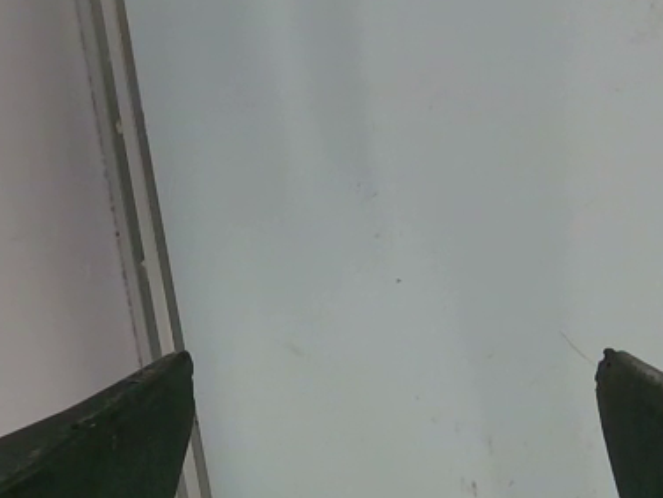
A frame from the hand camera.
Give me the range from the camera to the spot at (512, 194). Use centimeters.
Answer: About 35.3 cm
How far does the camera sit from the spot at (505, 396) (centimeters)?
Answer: About 36.9 cm
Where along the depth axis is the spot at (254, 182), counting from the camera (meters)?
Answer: About 0.403 m
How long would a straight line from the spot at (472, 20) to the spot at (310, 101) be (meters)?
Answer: About 0.097 m
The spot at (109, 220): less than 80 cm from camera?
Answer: Yes
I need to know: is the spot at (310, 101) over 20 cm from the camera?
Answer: Yes
